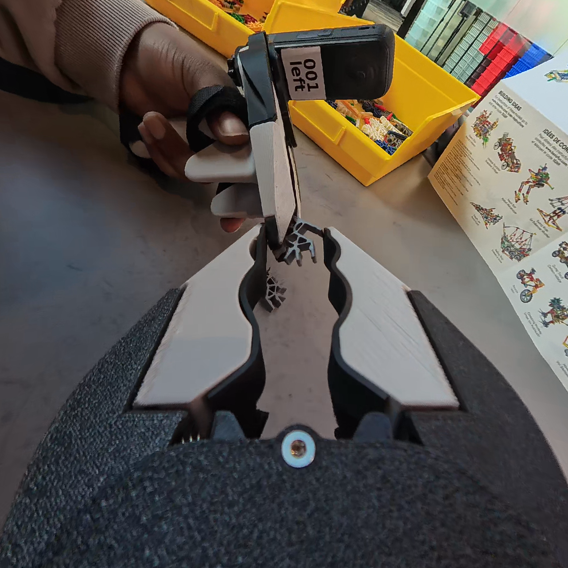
The surface at (310, 202) has a depth from the camera of 29.5 centimetres.
distance from the surface at (278, 247) to the surface at (487, 7) is roughly 558.9 centimetres
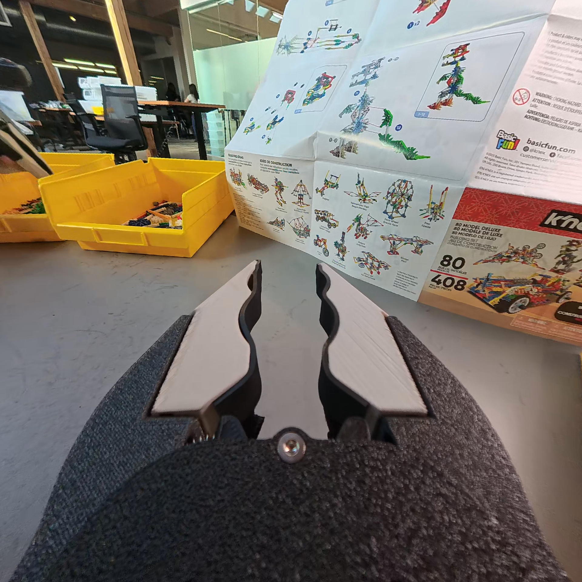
The surface at (5, 123) has a depth from the camera of 41.8 centimetres.
distance from the surface at (112, 291) to the surface at (68, 10) is roughly 852.8 centimetres
